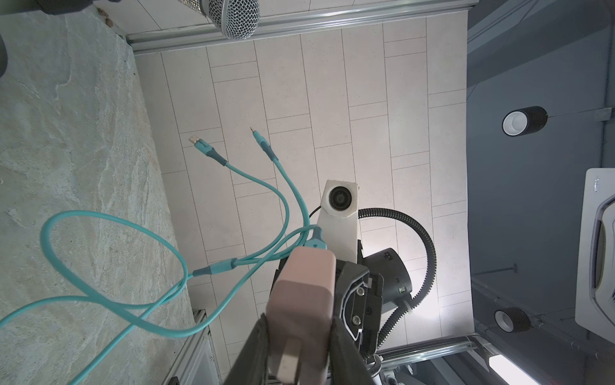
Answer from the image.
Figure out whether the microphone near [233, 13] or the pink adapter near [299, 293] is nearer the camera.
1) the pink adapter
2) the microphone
1)
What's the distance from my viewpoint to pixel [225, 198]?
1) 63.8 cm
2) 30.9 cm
1)
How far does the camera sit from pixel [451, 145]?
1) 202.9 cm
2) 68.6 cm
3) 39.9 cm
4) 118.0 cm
2)
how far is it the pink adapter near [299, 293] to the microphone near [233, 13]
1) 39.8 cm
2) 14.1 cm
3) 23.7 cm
3)
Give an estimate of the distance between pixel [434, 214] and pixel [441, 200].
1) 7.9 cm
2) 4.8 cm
2)
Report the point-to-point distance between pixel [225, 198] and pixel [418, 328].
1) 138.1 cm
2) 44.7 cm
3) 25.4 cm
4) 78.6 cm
4)
